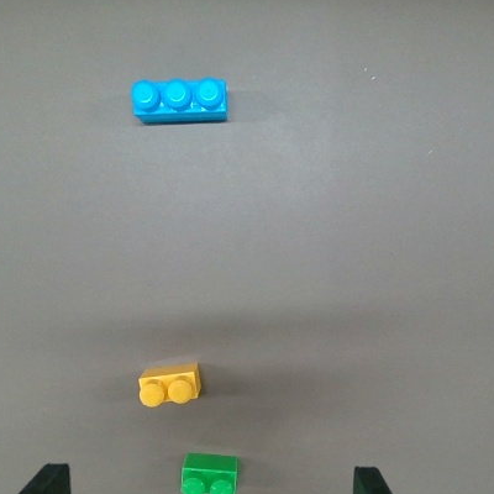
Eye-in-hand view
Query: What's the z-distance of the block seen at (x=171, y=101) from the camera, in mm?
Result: 465 mm
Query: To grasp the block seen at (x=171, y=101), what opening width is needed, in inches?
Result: 1.6 in
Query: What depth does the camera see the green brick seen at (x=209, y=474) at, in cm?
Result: 53.9 cm
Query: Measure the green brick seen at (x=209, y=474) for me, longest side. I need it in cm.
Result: 6.3 cm
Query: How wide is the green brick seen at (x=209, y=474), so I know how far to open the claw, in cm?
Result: 4.1 cm
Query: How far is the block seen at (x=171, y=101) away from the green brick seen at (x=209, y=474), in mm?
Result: 400 mm
